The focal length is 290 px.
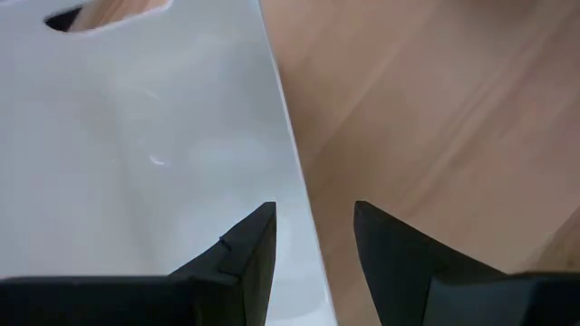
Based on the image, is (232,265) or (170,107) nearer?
(232,265)

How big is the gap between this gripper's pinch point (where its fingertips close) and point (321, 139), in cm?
7.8

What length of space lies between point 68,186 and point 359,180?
0.653 ft

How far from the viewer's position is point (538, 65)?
159 mm

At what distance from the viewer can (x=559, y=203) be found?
164 mm

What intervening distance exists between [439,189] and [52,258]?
0.882 feet

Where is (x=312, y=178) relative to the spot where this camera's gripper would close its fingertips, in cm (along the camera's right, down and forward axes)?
(0.2, -1.1, 7.2)

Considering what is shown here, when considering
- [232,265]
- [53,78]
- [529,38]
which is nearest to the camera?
[232,265]

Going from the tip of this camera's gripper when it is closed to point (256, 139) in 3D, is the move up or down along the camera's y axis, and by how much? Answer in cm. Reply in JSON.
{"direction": "up", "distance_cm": 3.6}

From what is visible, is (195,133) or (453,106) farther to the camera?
(195,133)

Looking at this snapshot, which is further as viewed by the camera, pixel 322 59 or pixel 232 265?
pixel 322 59

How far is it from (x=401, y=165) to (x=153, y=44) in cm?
17.2

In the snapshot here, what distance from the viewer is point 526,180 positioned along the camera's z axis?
6.50 inches

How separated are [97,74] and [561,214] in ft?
0.97

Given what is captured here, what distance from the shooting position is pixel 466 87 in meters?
0.17

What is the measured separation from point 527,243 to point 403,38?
13.8 cm

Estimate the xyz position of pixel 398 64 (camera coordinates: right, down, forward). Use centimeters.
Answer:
(6.1, -5.8, 16.9)

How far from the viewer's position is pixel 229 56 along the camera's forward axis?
0.594ft

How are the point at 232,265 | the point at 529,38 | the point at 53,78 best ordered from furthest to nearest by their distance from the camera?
the point at 53,78 > the point at 529,38 > the point at 232,265

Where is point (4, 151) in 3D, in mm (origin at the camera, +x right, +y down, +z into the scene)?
(-203, -10, 205)

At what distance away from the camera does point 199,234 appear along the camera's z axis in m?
0.19

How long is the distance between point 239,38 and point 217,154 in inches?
2.88

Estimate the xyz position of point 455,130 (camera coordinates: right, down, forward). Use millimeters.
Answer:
(94, -20, 168)

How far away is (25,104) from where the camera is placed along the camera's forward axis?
0.654 feet

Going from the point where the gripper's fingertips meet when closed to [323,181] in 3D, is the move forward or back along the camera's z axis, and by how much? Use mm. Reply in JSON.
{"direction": "forward", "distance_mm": 71}

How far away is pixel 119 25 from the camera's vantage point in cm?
18.8

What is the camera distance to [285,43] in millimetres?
176
